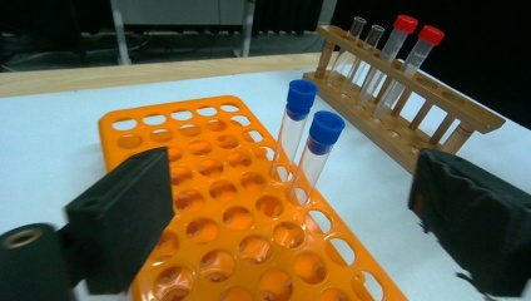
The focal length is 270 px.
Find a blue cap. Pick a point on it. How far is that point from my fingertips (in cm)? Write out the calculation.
Where the fingertips would meet: pixel (288, 169), depth ≈ 11.4 cm
Blue cap: pixel (303, 88), depth ≈ 15.3 cm
Forward = object depth - fingertip depth = 15.3 - 11.4 = 3.9 cm
Right of the fingertips ≈ 1.2 cm
Down from the fingertips ≈ -4.3 cm
Total distance = √(forward² + right² + down²) = √(3.9² + 1.2² + (-4.3)²) = 5.9 cm
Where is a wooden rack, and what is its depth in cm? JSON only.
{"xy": [397, 134], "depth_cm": 33.3}
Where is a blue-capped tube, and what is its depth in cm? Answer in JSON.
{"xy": [327, 127], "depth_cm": 13.5}
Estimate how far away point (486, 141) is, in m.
0.39
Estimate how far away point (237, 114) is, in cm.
24.7
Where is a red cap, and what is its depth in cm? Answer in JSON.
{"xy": [430, 34], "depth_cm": 26.5}
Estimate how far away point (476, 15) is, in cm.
87.6
